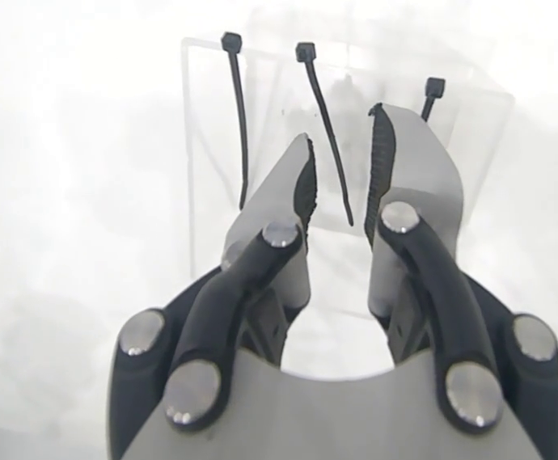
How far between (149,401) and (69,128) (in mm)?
149

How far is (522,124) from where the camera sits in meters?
0.121

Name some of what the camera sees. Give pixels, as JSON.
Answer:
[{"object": "clear holder", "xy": [203, 156]}]

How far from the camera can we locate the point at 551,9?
0.093 meters

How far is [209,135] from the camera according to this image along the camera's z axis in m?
0.161

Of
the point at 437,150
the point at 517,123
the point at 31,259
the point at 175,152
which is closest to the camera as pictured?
the point at 437,150

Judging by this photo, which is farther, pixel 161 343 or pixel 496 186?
pixel 496 186

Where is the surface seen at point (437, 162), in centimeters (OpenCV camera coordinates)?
(4.4, -1.8, 9.3)

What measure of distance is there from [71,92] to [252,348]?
0.479ft

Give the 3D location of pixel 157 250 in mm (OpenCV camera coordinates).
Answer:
(-62, 7, 217)

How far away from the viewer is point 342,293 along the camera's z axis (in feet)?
0.657

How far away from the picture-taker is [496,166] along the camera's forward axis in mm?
134

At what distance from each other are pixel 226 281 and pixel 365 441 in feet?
0.126

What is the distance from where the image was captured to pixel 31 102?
0.175 metres

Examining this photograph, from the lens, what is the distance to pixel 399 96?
0.415ft

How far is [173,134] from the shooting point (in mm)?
166

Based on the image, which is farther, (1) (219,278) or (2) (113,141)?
(2) (113,141)

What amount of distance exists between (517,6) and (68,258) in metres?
0.257
